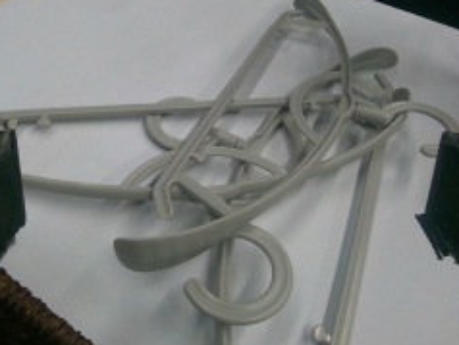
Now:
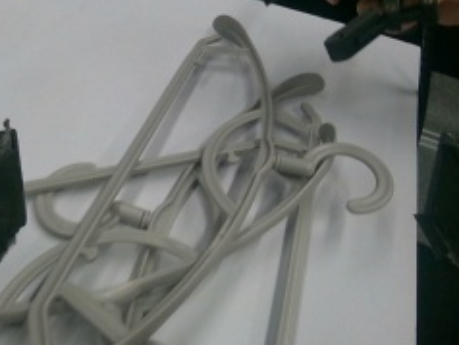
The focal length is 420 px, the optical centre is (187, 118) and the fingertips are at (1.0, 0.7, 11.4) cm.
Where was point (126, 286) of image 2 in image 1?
[226, 186]
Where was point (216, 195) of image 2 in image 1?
[303, 129]
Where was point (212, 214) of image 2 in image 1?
[295, 148]
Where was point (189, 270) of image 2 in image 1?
[280, 181]
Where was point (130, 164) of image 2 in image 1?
[226, 101]
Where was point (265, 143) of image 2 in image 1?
[345, 96]
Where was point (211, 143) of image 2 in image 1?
[297, 92]
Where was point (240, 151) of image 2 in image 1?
[321, 102]
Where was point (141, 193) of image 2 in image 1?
[234, 125]
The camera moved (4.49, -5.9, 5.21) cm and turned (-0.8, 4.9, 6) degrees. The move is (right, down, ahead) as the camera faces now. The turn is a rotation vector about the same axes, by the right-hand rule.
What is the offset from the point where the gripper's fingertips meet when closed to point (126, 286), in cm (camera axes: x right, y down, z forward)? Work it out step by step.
Match in image 1: (226, 186)
Lens distortion: small
With the camera's turn undone = (226, 186) rotated by (0.8, -4.9, -6) degrees = (197, 177)
Shift in y = 177 - 286 = -109 px
Pixels from centre = 177 - 118 = 59 px
Depth = (focal length * move down - pixels from centre * move ahead) / shift = (420 * (-5.9) - 59 * 5.21) / (-109) = (-2478 - 307.39) / (-109) = -2785.39 / (-109) = 25.6 cm
Right of the camera = (x - centre x) * depth / focal length = (126 - 187) * 25.6 / 420 = -3.7 cm
Down from the camera = (y - centre y) * depth / focal length = (286 - 118) * 25.6 / 420 = 10.2 cm
From the fingertips = (right, down, depth) - fingertips = (-3.7, 10.2, 25.6) - (1.0, 0.7, 11.4) = (-4.7, 9.5, 14.2) cm
Between the fingers? no
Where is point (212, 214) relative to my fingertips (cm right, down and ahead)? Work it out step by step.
Match in image 1: (295, 148)
Lens distortion: small
With the camera's turn undone = (295, 148) rotated by (0.8, -4.9, -6) degrees = (260, 132)
Shift in y = 132 - 214 = -82 px
Pixels from centre = 132 - 118 = 14 px
Depth = (focal length * move down - pixels from centre * move ahead) / shift = (420 * (-5.9) - 14 * 5.21) / (-82) = (-2478 - 72.94) / (-82) = -2550.94 / (-82) = 31.1 cm
Right of the camera = (x - centre x) * depth / focal length = (212 - 187) * 31.1 / 420 = 1.9 cm
Down from the camera = (y - centre y) * depth / focal length = (214 - 118) * 31.1 / 420 = 7.1 cm
From the fingertips = (right, down, depth) - fingertips = (1.9, 7.1, 31.1) - (1.0, 0.7, 11.4) = (0.9, 6.4, 19.7) cm
Between the fingers? no
